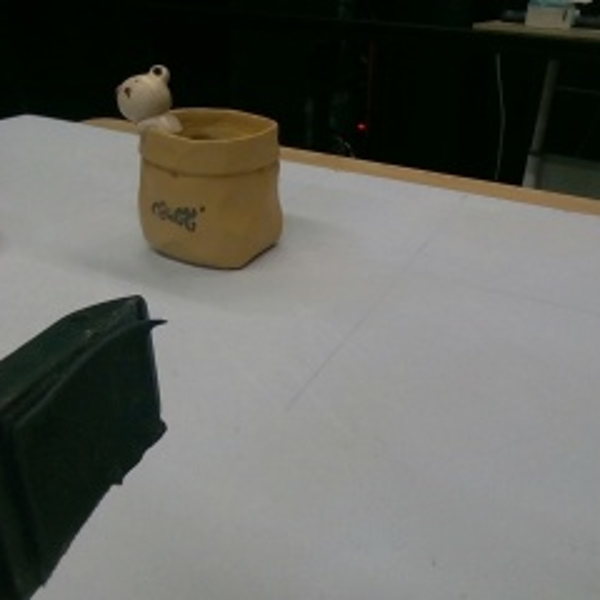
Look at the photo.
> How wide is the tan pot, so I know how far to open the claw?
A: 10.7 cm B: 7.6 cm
B
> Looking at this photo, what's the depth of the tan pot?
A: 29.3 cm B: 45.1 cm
A
